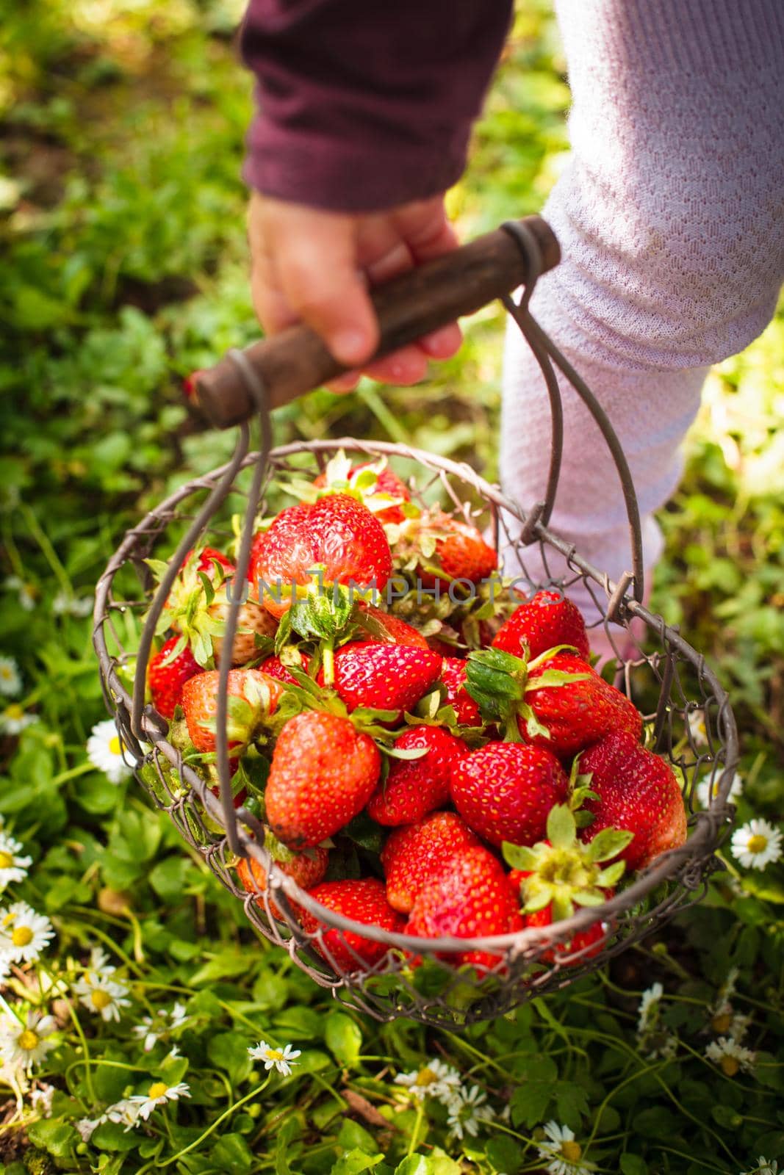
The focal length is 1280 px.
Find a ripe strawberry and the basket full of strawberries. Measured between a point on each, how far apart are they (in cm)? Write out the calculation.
Ripe strawberry: pixel (549, 699), depth: about 31.8 cm
Basket full of strawberries: pixel (407, 722), depth: about 32.1 cm
Offset across the image: about 3.6 cm
Depth offset = 32.1 - 31.8 = 0.3 cm
Total distance = sqrt(offset across the image^2 + depth offset^2) = sqrt(3.6^2 + 0.3^2) = 3.6 cm
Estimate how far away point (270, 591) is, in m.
0.337
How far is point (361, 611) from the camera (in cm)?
32.8
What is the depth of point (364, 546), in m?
0.332
